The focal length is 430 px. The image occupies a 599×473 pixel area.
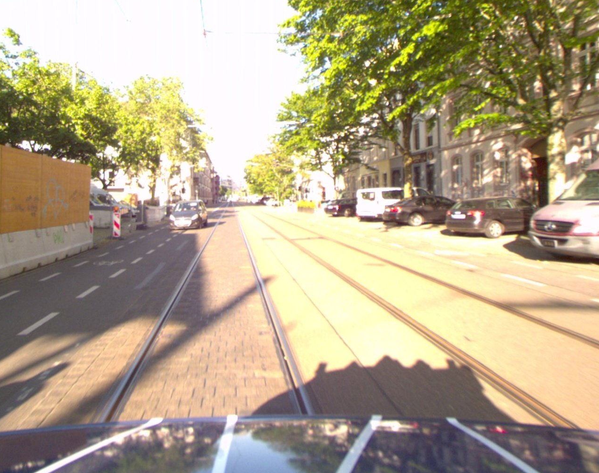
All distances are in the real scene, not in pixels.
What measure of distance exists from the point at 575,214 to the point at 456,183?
19.4 m

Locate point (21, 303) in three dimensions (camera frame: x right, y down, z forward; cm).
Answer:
(-499, 122, 699)

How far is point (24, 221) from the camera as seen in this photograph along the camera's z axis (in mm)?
9702

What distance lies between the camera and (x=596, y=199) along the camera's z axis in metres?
10.5

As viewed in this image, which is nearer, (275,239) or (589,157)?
(275,239)

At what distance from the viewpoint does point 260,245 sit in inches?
573

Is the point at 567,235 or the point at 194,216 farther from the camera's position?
the point at 194,216

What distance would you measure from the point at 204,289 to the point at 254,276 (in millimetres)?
1455

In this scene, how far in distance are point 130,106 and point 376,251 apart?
52.9m

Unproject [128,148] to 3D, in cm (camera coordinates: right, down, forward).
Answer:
(-1414, -714, 3246)

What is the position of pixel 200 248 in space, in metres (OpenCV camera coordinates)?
(-3.47, 0.42, 14.07)

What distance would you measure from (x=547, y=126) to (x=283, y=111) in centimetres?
2782

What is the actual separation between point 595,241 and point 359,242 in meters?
7.03

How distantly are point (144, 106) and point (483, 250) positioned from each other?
60.6 m

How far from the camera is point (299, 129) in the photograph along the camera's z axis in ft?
128

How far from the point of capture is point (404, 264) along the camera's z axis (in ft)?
34.4

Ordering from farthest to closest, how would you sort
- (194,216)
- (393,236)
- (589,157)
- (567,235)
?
(194,216)
(589,157)
(393,236)
(567,235)

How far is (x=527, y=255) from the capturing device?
12.6 meters

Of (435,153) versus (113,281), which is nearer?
(113,281)

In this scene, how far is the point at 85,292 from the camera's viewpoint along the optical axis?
7.82 metres

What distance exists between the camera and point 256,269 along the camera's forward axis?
395 inches

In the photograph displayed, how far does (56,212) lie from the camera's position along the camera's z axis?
456 inches

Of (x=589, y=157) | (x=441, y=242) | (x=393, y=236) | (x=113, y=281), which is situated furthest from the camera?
(x=589, y=157)
